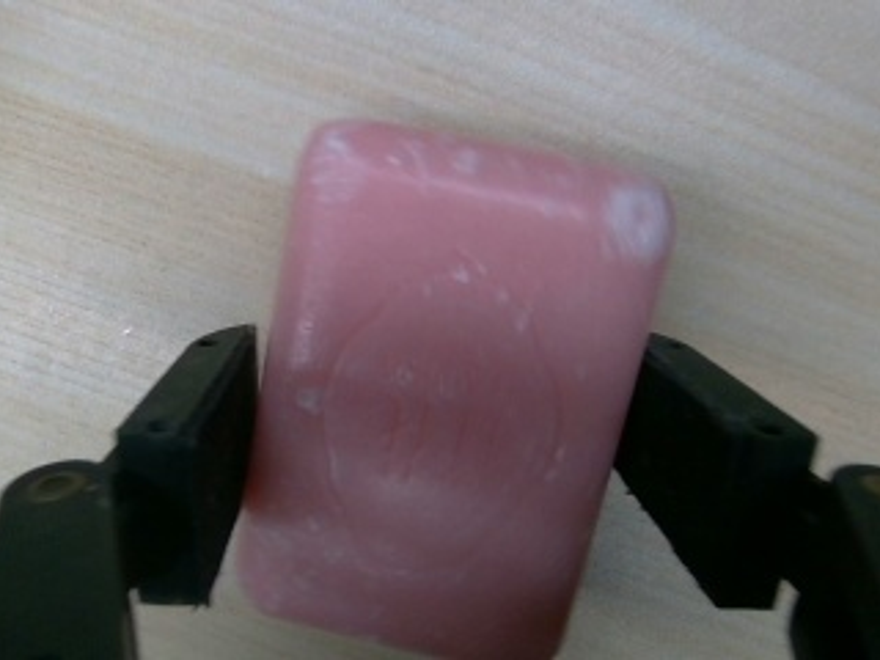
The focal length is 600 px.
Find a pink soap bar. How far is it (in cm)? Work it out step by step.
Location: (474, 265)
Endpoints: (269, 359), (619, 429)
Apparent span = √((619 - 269)² + (429 - 359)²) = 357 px
Real span ≈ 4.7 cm
Depth = focal length × real span / apparent span = 600 × 4.7 / 357 = 7.9 cm
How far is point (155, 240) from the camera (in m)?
0.114
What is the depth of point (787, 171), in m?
0.103
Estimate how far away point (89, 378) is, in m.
0.120
